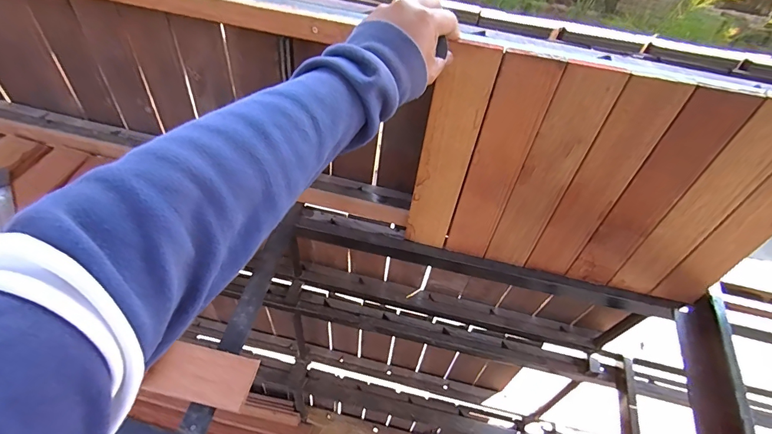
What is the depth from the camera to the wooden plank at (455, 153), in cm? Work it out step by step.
Opposite edges: (475, 45), (414, 241)
True size parallel to the image plane ≈ 28.5 cm
Apparent size = √((475 − 414)² + (241 − 45)²) = 205 px
Focal length ≈ 390 px
Depth = focal length × true size ÷ apparent size = 390 × 28.5 ÷ 205 = 54.2 cm
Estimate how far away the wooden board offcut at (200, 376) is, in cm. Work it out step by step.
Opposite edges: (149, 369), (248, 393)
True size parallel to the image plane ≈ 13.3 cm
Apparent size = √((248 − 149)² + (393 − 369)²) = 102 px
Depth = focal length × true size ÷ apparent size = 390 × 13.3 ÷ 102 = 50.9 cm
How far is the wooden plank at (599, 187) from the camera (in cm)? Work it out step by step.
Opposite edges: (663, 80), (532, 267)
True size parallel to the image plane ≈ 30.7 cm
Apparent size = √((663 − 532)² + (267 − 80)²) = 228 px
Depth = focal length × true size ÷ apparent size = 390 × 30.7 ÷ 228 = 52.5 cm
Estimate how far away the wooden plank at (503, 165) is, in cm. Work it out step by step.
Opposite edges: (537, 56), (471, 255)
True size parallel to the image plane ≈ 28.8 cm
Apparent size = √((537 − 471)² + (255 − 56)²) = 210 px
Depth = focal length × true size ÷ apparent size = 390 × 28.8 ÷ 210 = 53.5 cm
